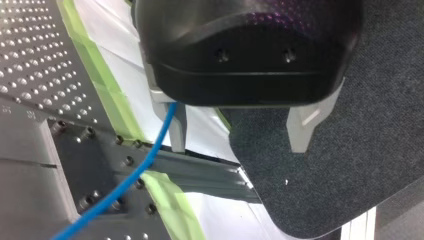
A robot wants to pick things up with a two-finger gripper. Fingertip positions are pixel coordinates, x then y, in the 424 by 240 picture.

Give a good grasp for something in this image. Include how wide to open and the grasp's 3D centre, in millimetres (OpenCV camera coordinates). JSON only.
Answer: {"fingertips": [[103, 182], [128, 206]], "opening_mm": 29, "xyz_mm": [-83, 54, 255]}

